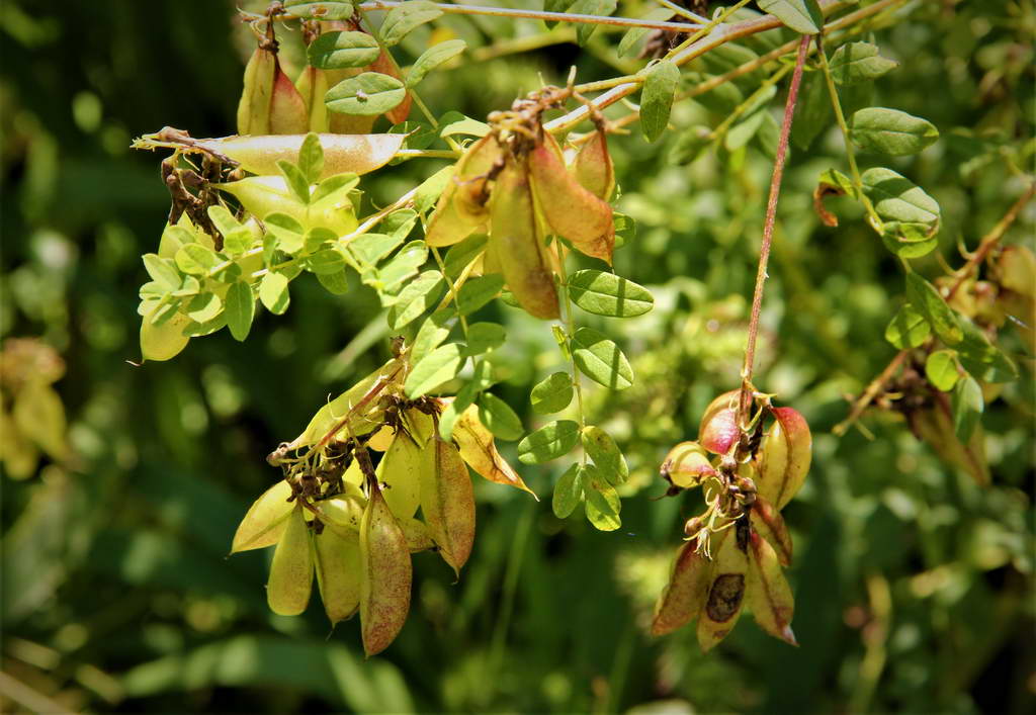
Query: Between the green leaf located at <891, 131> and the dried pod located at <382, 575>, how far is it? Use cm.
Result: ~10.1cm
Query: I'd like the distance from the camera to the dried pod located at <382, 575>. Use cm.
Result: ~20.7cm
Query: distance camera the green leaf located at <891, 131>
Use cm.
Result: ~23.6cm
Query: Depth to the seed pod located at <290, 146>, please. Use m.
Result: ~0.214m
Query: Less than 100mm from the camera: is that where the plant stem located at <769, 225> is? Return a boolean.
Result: false
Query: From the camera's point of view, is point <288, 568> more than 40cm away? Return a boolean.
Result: false
